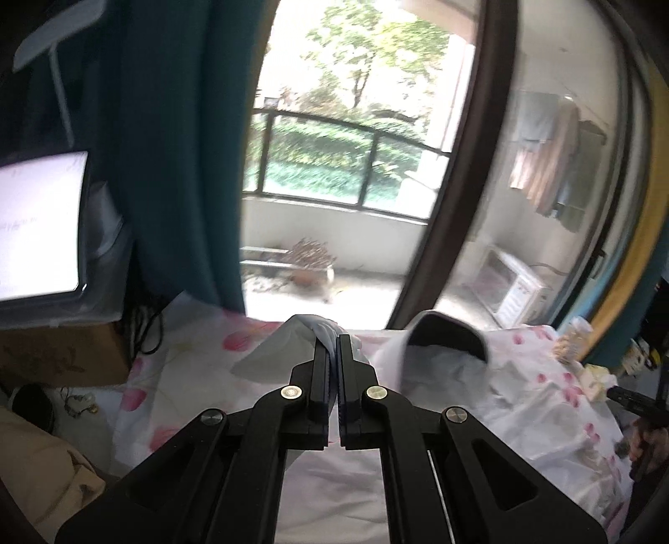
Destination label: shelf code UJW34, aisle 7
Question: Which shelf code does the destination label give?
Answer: Shelf code UJW34

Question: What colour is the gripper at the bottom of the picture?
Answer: The gripper is black.

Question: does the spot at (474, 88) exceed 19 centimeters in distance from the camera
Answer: Yes

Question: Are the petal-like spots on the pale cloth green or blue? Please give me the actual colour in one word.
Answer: Pink

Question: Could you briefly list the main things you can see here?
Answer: Gripper, patterned cloth, curtains, lit screen, cardboard box, glass door, balcony railing, hanging clothes, trees

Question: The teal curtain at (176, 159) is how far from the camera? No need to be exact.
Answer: 20 centimeters

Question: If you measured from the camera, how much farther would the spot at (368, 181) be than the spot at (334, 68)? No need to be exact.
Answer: 49 centimeters

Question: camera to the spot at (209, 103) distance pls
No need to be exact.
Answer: 18 centimeters

